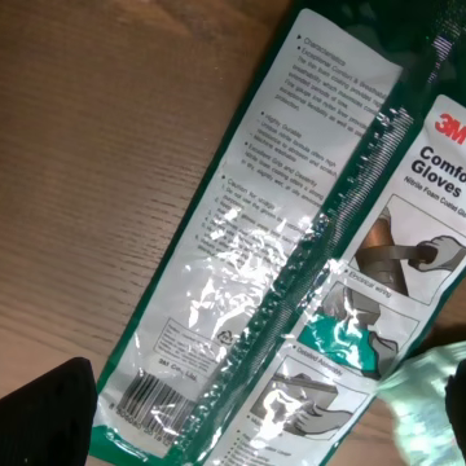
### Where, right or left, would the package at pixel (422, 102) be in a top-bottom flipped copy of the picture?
Right.

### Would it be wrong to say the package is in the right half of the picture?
No.

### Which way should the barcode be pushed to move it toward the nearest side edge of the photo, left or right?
Left.

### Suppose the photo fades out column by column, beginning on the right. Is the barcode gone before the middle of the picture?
No.

